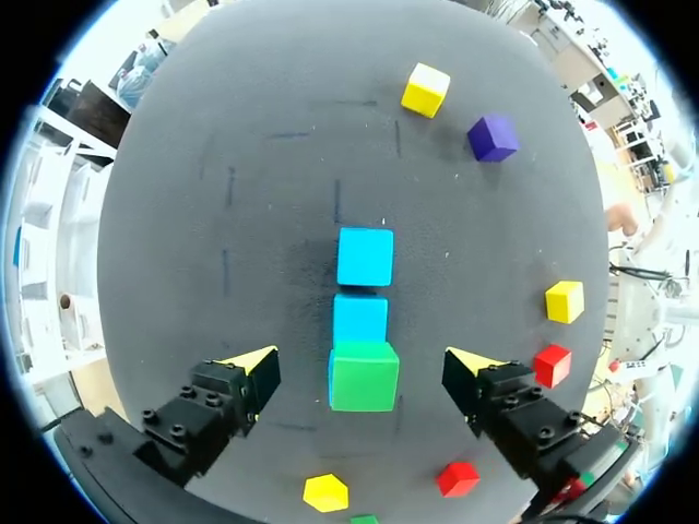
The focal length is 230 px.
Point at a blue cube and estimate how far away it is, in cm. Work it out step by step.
Pixel: (365, 257)
Edges: (364, 285), (367, 228)
Size in pixels = sqrt((367 - 364)^2 + (285 - 228)^2) = 57 px
True size: about 3.2 cm
Depth = focal length * true size / size in pixels = 230 * 3.2 / 57 = 12.9 cm
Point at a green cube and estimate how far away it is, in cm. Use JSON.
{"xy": [363, 368], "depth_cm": 9.8}
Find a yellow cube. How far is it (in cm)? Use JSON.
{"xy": [428, 84], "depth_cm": 13.0}
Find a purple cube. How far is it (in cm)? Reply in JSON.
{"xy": [492, 137], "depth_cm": 13.5}
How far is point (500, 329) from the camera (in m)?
0.16
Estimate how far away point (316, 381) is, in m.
0.15
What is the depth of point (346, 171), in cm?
15.7
